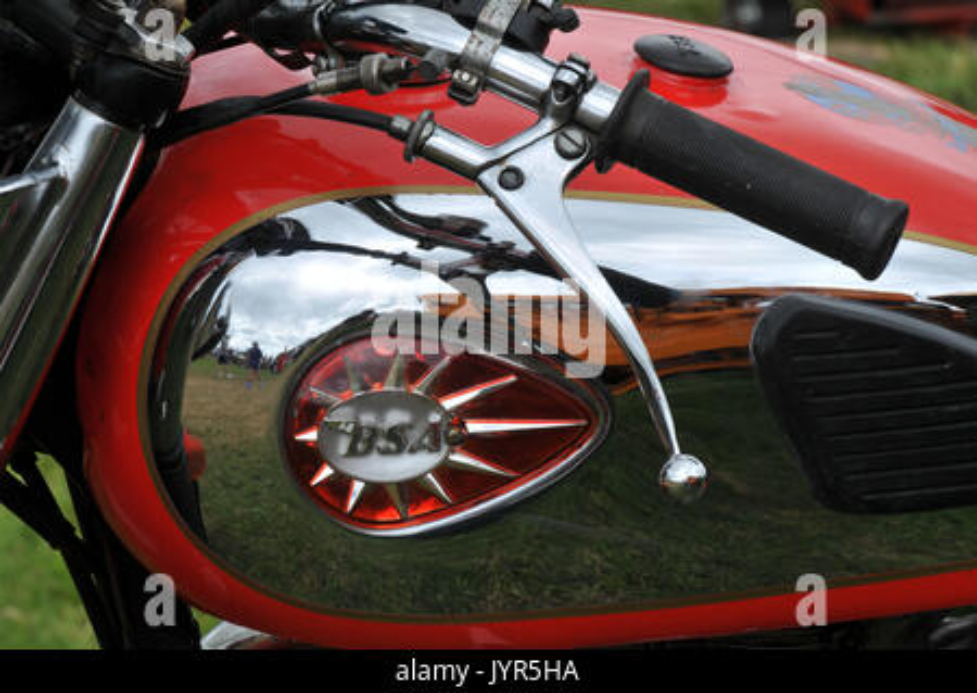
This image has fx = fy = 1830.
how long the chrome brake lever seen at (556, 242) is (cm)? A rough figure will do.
18

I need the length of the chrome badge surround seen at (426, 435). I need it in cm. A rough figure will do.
14

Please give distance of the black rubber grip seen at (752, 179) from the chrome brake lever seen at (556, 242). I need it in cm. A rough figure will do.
8

